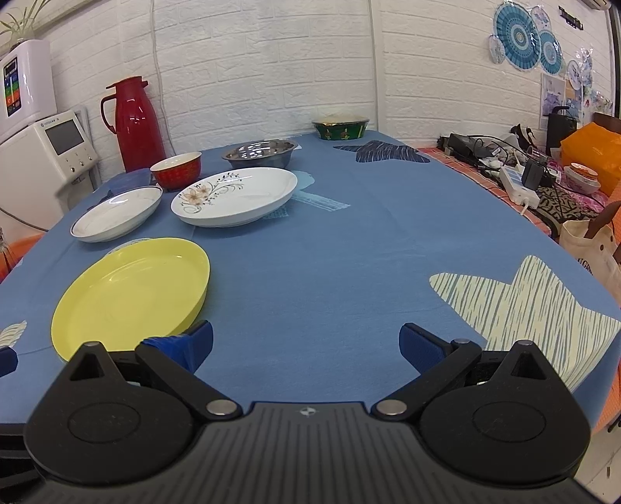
The range from the camera to the point at [188, 165] is 0.475 m.
In this photo, of the point at [169, 131] and the point at [385, 328], the more distant one is the point at [169, 131].
The distance from the camera to the point at [323, 141] is 0.723 m.
The point at [188, 165] lies at a distance from the point at [323, 141] of about 0.381 m.
